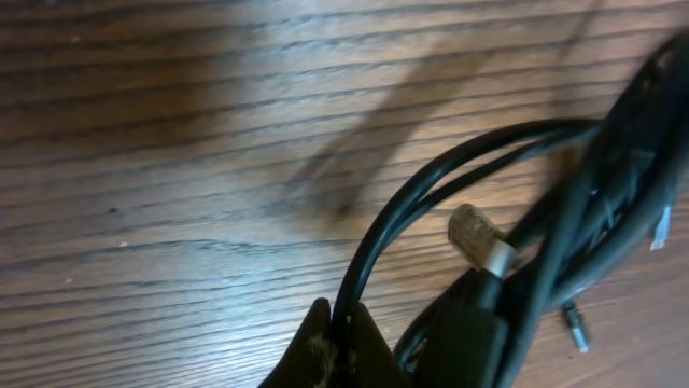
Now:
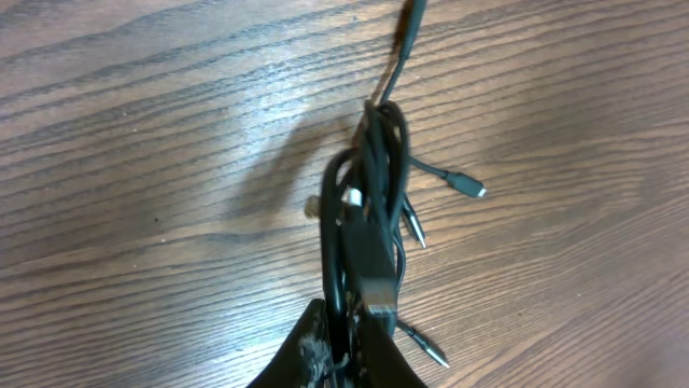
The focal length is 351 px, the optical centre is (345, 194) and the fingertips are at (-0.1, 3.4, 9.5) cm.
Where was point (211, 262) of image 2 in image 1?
[203, 281]
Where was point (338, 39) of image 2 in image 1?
out of view
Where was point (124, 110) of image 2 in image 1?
out of view
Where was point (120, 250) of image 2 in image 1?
[42, 255]
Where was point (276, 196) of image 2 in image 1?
[318, 193]
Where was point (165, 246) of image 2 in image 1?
[125, 253]
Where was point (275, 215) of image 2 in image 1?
[311, 221]
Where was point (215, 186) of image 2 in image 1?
[222, 165]
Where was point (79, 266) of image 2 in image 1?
out of view
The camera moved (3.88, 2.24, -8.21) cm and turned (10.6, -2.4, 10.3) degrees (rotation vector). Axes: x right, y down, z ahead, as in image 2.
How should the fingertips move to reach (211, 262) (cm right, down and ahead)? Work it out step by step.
Match in image 1: (203, 281)
Lens distortion: small
With the camera's turn undone = (203, 281) rotated by (-10.6, 2.4, -10.3) degrees = (235, 377)
Parallax in y = 377 - 262 = 115 px
Pixels from centre = 377 - 194 = 183 px
Depth = (focal length · move down - pixels from centre · move ahead) / parallax = (351 · 2.24 - 183 · (-8.21)) / 115 = (786.24 - (-1502.43)) / 115 = 2288.67 / 115 = 19.9 cm
Right of the camera = (x - centre x) · depth / focal length = (211 - 345) · 19.9 / 351 = -7.6 cm
Down from the camera = (y - centre y) · depth / focal length = (262 - 194) · 19.9 / 351 = 3.9 cm
Offset = (right, down, depth) - fingertips = (-7.6, 3.9, 19.9) - (-0.1, 3.4, 9.5) = (-7.5, 0.5, 10.4) cm
Between the fingers? no
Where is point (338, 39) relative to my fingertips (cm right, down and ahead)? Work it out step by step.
Match in image 1: out of view, so can't triangulate
Depth by eye ≈ 20.3 cm
Right of the camera = (x - centre x) · depth / focal length = (338 - 345) · 20.3 / 351 = -0.4 cm
Down from the camera = (y - centre y) · depth / focal length = (39 - 194) · 20.3 / 351 = -9.0 cm
Offset = (right, down, depth) - fingertips = (-0.4, -9.0, 20.3) - (-0.1, 3.4, 9.5) = (-0.3, -12.4, 10.8) cm
Between the fingers? no
